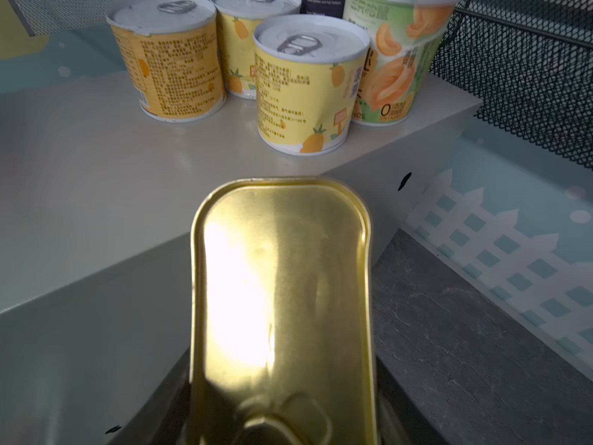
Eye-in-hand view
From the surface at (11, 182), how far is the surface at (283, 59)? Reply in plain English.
Looks like 0.184 meters.

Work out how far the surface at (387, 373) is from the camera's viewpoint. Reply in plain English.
Roughly 0.080 meters.

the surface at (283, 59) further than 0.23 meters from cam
No

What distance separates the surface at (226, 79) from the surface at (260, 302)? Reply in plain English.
Somewhere around 0.208 meters.

